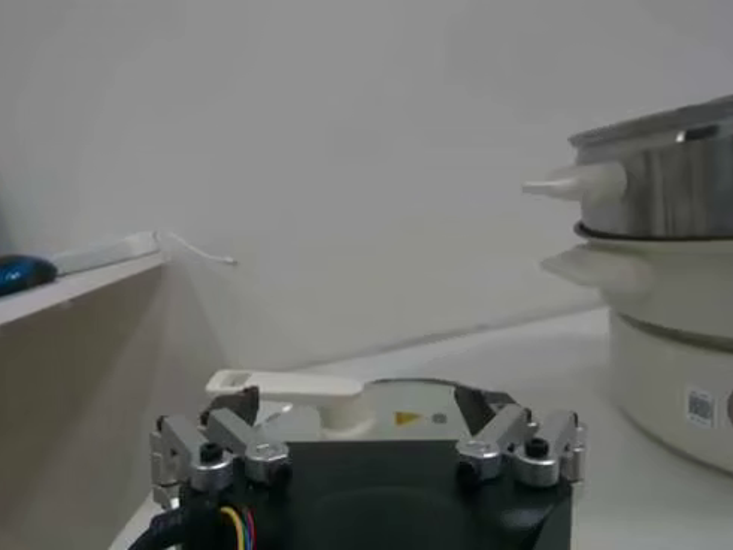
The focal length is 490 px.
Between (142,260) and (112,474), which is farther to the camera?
(112,474)

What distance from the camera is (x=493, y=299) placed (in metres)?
0.68

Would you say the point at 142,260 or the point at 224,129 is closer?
the point at 142,260

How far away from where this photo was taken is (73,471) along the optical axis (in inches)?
28.69

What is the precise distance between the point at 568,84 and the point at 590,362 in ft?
1.13

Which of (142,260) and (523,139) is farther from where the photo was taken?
(523,139)

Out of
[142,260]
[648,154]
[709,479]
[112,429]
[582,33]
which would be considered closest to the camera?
[648,154]

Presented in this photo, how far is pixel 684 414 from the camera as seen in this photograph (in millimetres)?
319

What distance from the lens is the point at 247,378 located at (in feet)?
1.43

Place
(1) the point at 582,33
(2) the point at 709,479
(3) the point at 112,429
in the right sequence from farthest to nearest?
(3) the point at 112,429, (1) the point at 582,33, (2) the point at 709,479

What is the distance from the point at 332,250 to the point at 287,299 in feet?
0.31

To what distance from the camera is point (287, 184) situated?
0.65 meters

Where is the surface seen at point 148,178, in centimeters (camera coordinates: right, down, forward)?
(-30.0, -13.2, 65.4)

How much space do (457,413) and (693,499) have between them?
187 mm

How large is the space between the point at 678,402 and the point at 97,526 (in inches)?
32.26

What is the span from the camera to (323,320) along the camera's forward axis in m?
0.69

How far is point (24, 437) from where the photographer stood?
0.72 metres

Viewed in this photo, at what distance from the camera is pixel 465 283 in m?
0.67

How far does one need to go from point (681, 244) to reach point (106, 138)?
26.17 inches

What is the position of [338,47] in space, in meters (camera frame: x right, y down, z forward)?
(-0.037, -0.290, 0.625)

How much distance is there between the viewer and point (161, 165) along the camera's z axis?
651 mm

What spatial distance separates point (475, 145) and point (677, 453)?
0.42 metres

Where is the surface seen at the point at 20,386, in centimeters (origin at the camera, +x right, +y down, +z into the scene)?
(-52.8, 16.9, 70.5)
